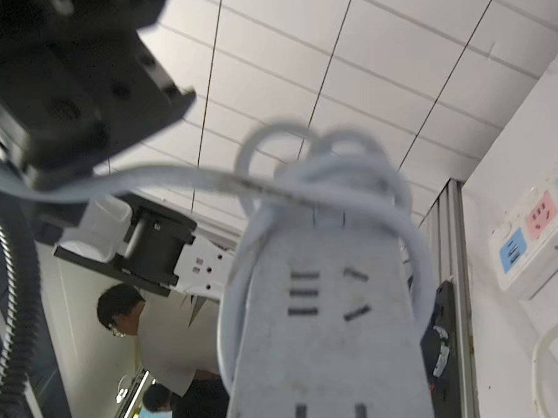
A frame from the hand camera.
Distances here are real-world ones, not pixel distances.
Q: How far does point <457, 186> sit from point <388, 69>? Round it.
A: My estimate is 9 inches.
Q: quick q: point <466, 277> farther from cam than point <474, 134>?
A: No.
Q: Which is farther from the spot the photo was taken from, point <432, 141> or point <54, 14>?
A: That would be point <432, 141>.
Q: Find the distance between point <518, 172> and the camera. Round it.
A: It's roughly 19 inches from the lens.
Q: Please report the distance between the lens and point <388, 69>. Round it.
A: 24 inches, roughly.
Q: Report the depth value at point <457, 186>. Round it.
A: Estimated at 26 inches.
